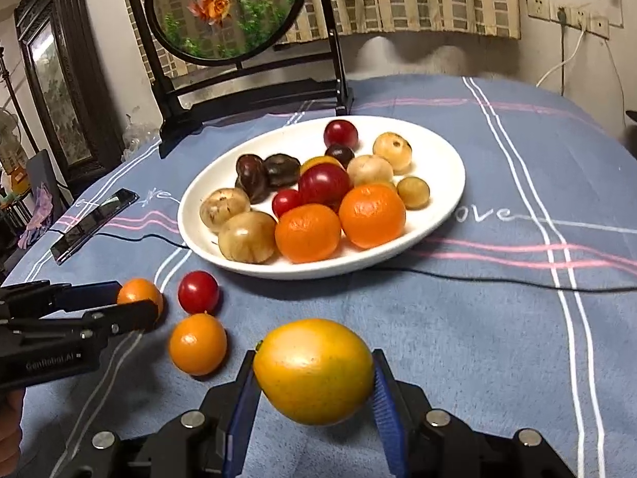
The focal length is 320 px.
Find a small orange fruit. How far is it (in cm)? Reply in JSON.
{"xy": [196, 347], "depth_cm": 16.6}
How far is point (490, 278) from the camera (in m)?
0.181
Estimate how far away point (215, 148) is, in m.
0.434
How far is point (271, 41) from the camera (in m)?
0.405
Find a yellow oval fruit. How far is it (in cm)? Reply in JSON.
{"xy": [311, 366], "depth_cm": 9.4}
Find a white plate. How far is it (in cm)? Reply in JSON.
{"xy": [437, 161], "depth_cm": 25.8}
